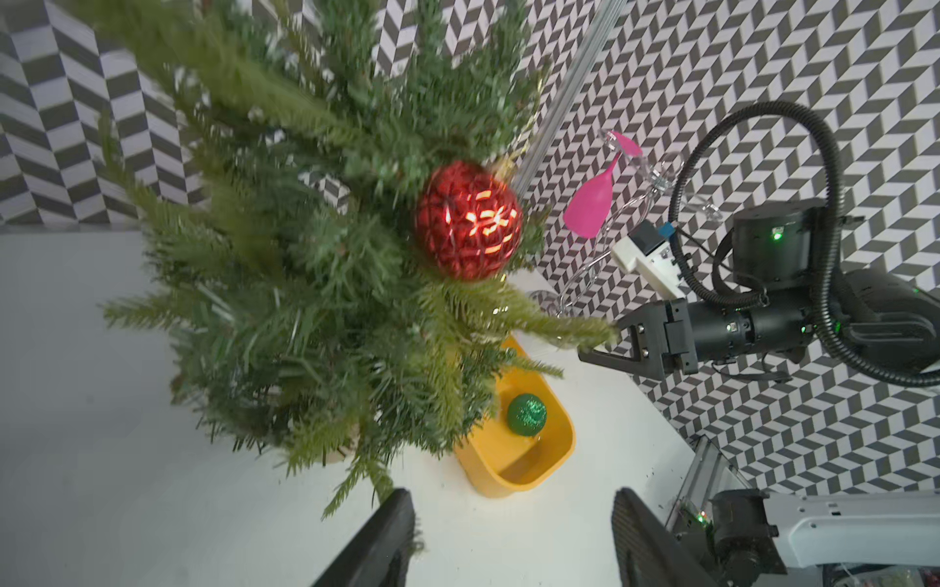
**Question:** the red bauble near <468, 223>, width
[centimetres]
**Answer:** 4.9cm.

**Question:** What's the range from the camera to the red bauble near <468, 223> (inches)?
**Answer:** 5.8in.

